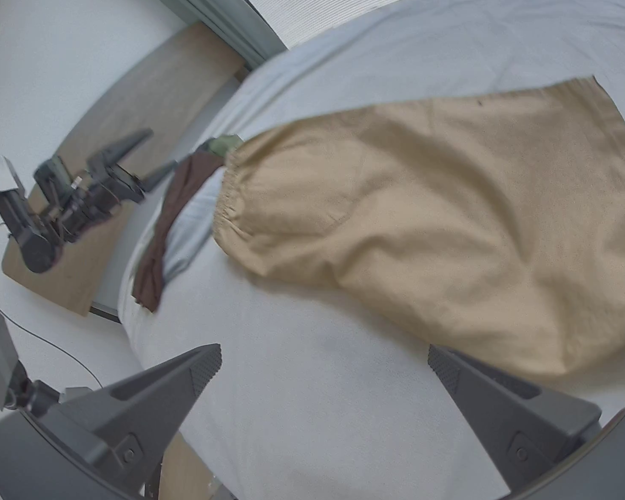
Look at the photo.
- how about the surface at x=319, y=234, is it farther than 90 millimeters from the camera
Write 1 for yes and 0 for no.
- 1
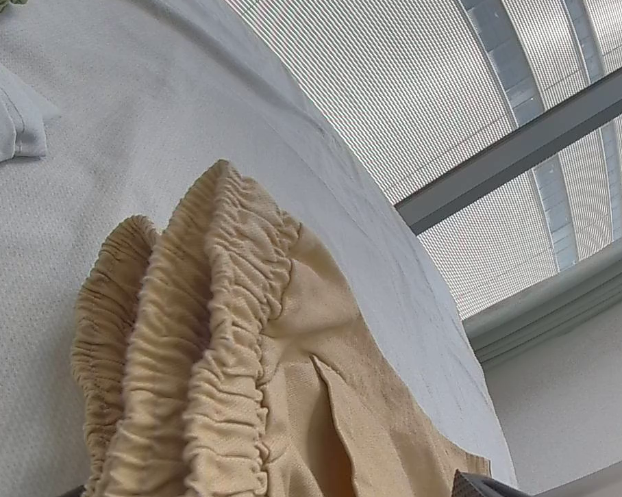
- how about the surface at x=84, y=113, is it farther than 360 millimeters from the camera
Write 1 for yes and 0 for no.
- 0
